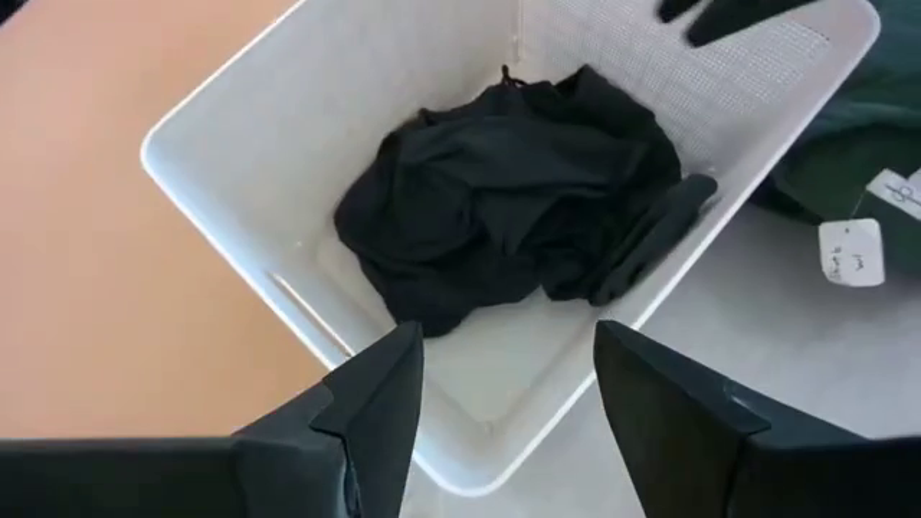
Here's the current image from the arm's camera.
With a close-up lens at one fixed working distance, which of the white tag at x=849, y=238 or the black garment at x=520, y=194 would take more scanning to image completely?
the black garment

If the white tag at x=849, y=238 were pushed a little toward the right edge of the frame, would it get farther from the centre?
yes

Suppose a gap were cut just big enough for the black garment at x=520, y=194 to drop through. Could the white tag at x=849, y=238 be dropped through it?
yes

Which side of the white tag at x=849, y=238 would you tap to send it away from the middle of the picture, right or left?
left

